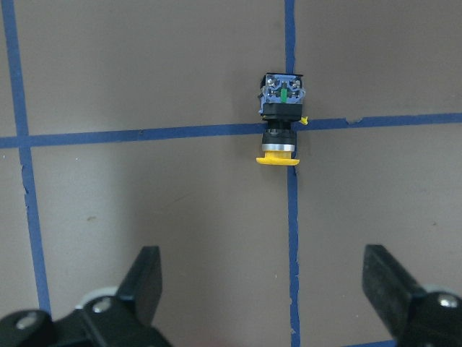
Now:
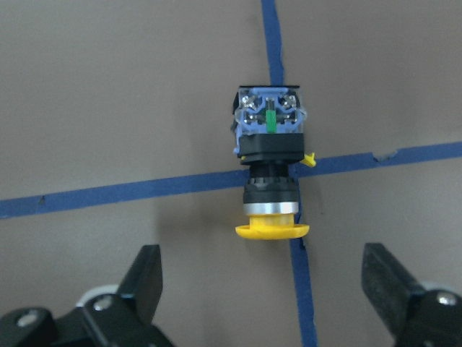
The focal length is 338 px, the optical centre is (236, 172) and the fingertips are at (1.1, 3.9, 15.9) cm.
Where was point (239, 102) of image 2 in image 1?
[265, 82]
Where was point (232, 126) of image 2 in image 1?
[258, 95]
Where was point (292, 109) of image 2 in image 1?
[297, 89]
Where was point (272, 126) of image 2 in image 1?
[284, 98]
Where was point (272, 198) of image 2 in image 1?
[279, 141]
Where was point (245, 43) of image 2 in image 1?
[271, 40]
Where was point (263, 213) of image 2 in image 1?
[273, 150]
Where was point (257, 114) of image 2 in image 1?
[275, 90]
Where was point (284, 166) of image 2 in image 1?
[288, 123]
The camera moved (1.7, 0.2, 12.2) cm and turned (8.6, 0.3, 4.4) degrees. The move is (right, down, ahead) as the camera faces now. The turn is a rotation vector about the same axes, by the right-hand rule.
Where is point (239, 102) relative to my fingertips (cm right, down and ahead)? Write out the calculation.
In image 1: (265, 82)
Lens distortion: small
Without the rotation = (265, 82) rotated by (-8.6, -0.3, -4.4) degrees = (258, 133)
Parallax in y = 133 - 102 = 31 px
Pixels from centre = 133 - 172 = -39 px
Depth = (focal length * move down - pixels from centre * move ahead) / parallax = (338 * 0.2 - (-39) * 12.2) / 31 = (67.6 - (-475.8)) / 31 = 543.4 / 31 = 17.5 cm
Right of the camera = (x - centre x) * depth / focal length = (239 - 236) * 17.5 / 338 = 0.2 cm
Down from the camera = (y - centre y) * depth / focal length = (102 - 172) * 17.5 / 338 = -3.6 cm
Offset = (right, down, depth) - fingertips = (0.2, -3.6, 17.5) - (1.1, 3.9, 15.9) = (-0.9, -7.5, 1.6) cm
If I closed now, would that point be between the fingertips? no
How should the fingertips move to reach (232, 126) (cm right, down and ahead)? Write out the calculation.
In image 1: (258, 95)
Lens distortion: small
Without the rotation = (258, 95) rotated by (-8.6, -0.3, -4.4) degrees = (252, 146)
Parallax in x = 252 - 232 = 20 px
Pixels from centre = 252 - 236 = 16 px
Depth = (focal length * move right - pixels from centre * move ahead) / parallax = (338 * 1.7 - 16 * 12.2) / 20 = (574.6 - 195.2) / 20 = 379.4 / 20 = 19.0 cm
Right of the camera = (x - centre x) * depth / focal length = (232 - 236) * 19.0 / 338 = -0.2 cm
Down from the camera = (y - centre y) * depth / focal length = (126 - 172) * 19.0 / 338 = -2.6 cm
Offset = (right, down, depth) - fingertips = (-0.2, -2.6, 19.0) - (1.1, 3.9, 15.9) = (-1.3, -6.5, 3.1) cm
If I closed now, would that point be between the fingertips? no
